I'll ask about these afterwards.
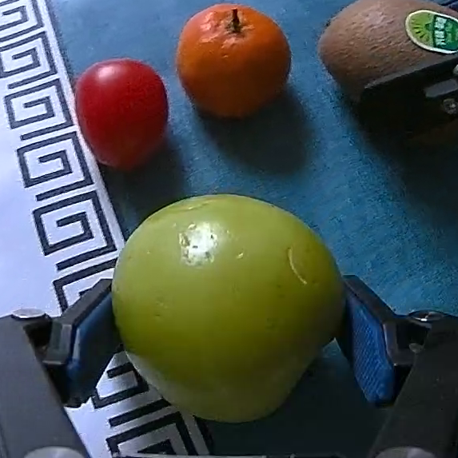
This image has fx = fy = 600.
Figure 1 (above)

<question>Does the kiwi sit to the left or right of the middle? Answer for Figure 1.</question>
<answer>Right</answer>
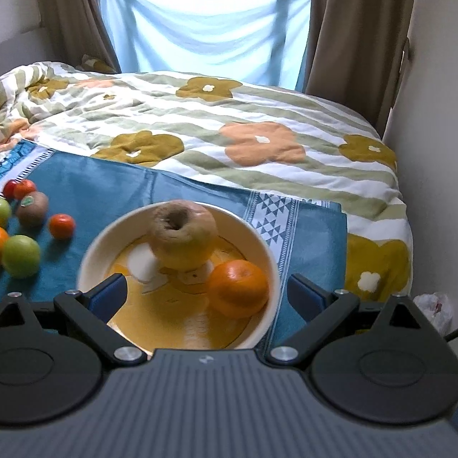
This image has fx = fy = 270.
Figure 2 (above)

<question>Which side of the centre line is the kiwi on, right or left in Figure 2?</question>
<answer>Left</answer>
